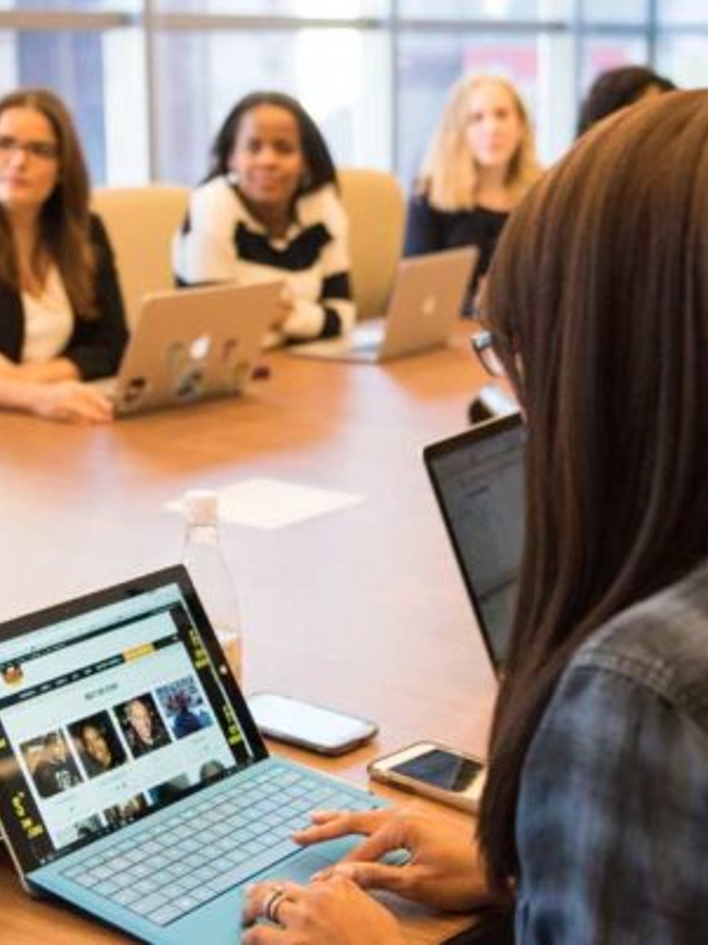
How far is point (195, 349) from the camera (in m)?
3.346
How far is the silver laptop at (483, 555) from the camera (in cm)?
189.0
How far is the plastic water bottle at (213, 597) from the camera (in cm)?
193.6
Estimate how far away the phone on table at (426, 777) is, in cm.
165.9
